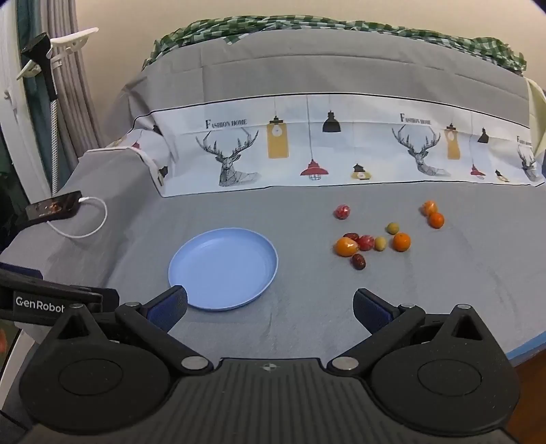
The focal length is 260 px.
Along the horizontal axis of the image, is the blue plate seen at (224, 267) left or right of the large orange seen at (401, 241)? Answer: left
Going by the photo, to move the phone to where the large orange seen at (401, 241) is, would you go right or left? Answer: right
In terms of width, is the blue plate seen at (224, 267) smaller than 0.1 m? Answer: No
